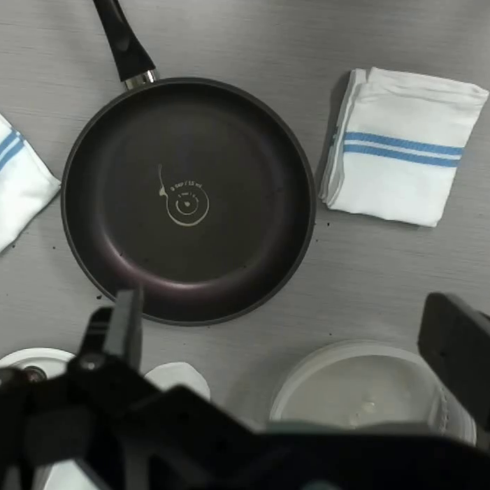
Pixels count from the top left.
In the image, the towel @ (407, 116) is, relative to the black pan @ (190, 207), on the right.
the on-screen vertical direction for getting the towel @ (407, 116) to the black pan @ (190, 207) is down
